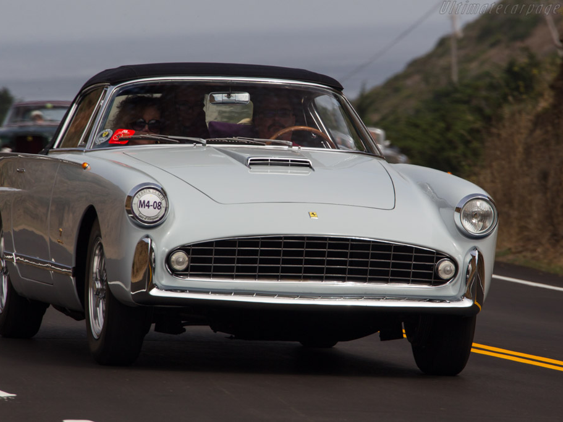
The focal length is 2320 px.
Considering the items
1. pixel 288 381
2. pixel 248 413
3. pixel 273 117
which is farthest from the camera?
pixel 273 117

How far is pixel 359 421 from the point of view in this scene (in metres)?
10.2

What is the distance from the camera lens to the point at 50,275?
13.6 meters

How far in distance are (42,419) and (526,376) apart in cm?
466

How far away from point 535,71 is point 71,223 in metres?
22.9

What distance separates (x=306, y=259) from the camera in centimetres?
1163

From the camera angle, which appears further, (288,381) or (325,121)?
(325,121)

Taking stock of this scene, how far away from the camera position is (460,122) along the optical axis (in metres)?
61.9

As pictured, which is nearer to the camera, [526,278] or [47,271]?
[47,271]

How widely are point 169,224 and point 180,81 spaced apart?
302 centimetres

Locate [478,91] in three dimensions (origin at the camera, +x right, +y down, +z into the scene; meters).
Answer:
(5.47, -3.31, 64.26)

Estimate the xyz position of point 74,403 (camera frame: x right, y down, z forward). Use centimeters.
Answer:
(-93, 87, 1046)

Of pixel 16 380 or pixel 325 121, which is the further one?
pixel 325 121

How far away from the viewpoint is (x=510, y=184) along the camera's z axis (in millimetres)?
34317

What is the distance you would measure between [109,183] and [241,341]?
153 inches

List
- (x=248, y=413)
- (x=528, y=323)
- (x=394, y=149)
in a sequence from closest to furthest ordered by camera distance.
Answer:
(x=248, y=413) → (x=528, y=323) → (x=394, y=149)

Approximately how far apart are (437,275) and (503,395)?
2.44 ft

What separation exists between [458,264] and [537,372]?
2.28 metres

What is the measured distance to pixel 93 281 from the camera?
41.1 feet

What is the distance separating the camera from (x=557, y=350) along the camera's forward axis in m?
16.2

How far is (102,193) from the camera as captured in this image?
1220 cm

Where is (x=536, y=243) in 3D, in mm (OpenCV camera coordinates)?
(3514, 442, 31910)

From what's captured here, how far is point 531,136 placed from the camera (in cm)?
3450
